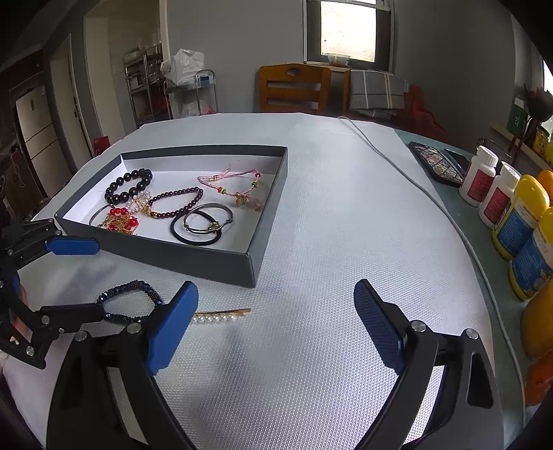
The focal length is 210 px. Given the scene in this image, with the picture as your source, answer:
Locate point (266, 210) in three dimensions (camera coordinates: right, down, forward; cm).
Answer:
(-0.6, -1.3, 16.5)

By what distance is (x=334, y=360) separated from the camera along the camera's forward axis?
116 mm

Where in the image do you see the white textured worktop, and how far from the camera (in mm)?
[328,242], 191 mm

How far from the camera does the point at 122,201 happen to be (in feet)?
0.79

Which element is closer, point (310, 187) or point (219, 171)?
point (310, 187)

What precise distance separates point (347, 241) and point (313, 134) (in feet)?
0.93

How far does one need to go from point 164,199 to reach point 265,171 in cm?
13.6

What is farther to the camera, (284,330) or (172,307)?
(284,330)

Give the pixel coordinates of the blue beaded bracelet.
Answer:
(129,302)

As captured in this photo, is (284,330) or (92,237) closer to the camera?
(284,330)

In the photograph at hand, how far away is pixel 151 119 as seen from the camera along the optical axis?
199.2 centimetres

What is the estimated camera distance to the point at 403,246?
18.3 centimetres

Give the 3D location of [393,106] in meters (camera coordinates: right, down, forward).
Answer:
(0.605, -0.609, 0.823)

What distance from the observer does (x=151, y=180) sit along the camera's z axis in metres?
0.28

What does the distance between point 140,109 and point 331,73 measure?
2.28 m

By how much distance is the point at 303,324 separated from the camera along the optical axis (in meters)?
0.14

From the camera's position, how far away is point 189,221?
21.1 centimetres

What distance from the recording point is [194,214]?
0.22 m

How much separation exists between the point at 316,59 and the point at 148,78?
1.88m
